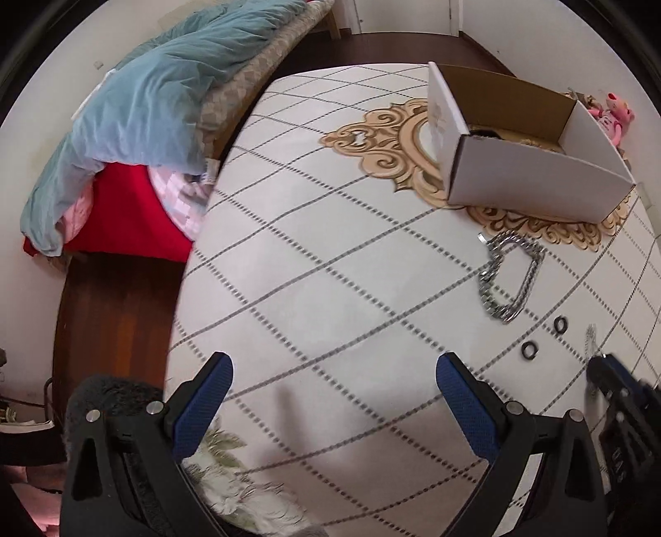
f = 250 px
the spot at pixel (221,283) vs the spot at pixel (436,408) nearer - The spot at pixel (436,408)
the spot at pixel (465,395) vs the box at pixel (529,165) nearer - The spot at pixel (465,395)
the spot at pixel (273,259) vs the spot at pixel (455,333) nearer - The spot at pixel (455,333)
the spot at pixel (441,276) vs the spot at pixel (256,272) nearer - The spot at pixel (441,276)
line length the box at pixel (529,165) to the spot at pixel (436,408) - 163mm
